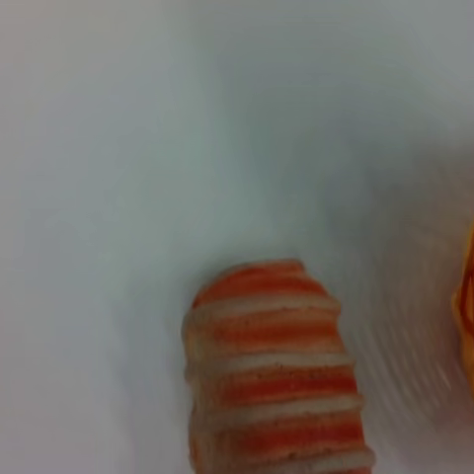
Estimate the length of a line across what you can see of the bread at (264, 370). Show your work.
Actual size ≈ 6.0 cm
Edge pixels: (186, 375), (353, 365)
Size in pixels = sqrt((353 - 186)^2 + (375 - 365)^2) = 167 px
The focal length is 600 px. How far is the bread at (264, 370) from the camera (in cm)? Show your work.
Distance from the camera = focal length * actual size / size in pixels = 600 * 6.0 / 167 = 21.6 cm
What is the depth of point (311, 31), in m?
0.30
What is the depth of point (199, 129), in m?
0.27
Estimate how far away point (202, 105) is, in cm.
27.3
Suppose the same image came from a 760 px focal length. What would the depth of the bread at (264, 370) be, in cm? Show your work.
Distance from the camera = focal length * actual size / size in pixels = 760 * 6.0 / 167 = 27.3 cm
